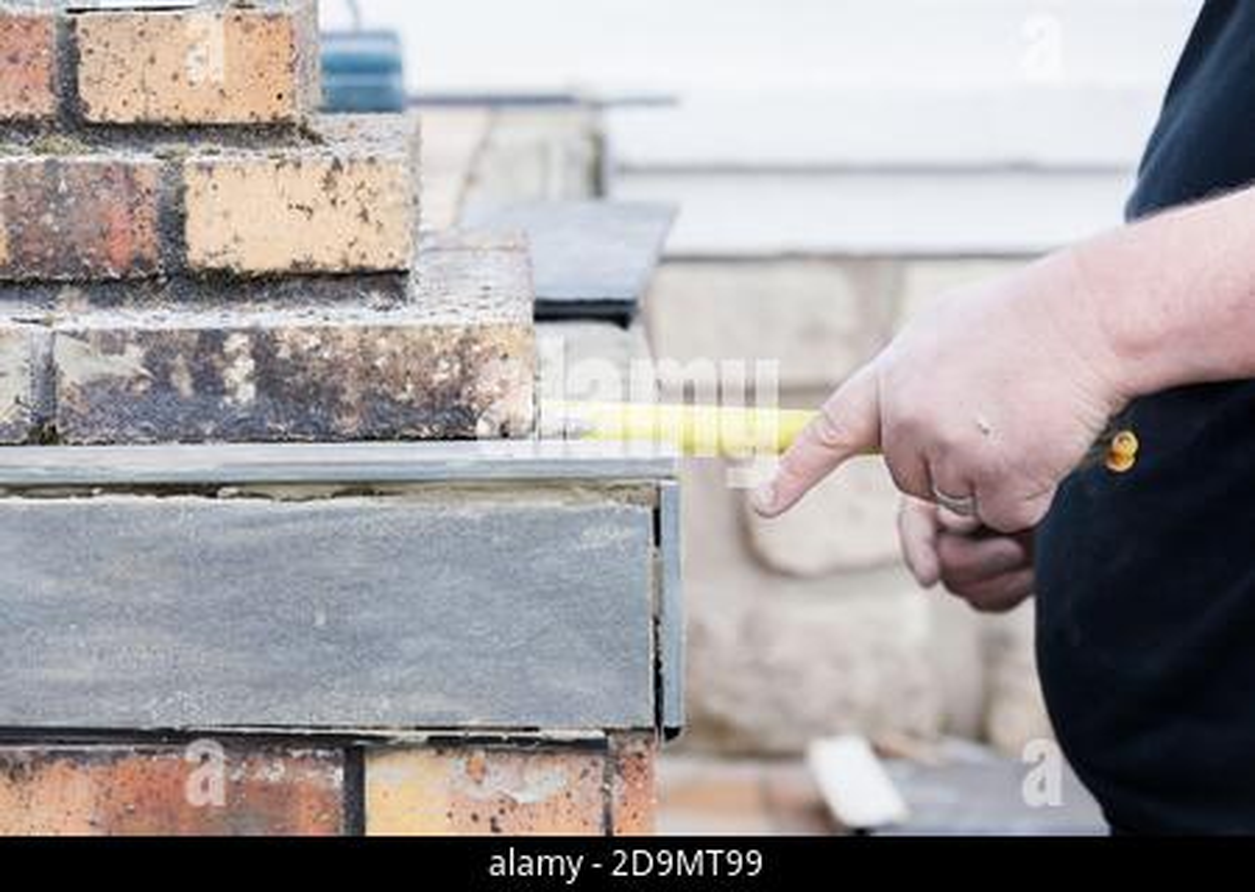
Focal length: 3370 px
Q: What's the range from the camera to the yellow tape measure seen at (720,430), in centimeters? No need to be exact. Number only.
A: 160
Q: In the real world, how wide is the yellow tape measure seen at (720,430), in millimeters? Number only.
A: 21
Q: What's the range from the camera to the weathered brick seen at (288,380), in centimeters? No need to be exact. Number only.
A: 150
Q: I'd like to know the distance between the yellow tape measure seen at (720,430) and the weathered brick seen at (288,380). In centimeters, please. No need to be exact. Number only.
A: 22
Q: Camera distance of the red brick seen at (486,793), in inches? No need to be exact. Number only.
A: 59
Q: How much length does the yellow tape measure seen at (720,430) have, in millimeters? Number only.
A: 277
